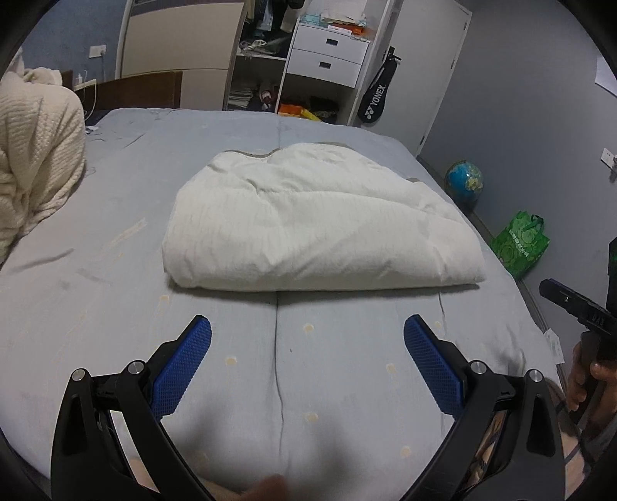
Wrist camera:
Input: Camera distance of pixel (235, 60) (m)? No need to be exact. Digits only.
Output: 1.23
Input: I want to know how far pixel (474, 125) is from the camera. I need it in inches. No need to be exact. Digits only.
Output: 58
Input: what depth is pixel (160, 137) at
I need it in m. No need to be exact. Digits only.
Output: 0.54
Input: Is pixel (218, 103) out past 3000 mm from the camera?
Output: no
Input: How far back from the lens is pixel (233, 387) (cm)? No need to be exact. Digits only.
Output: 18
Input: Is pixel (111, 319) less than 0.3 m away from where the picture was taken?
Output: yes
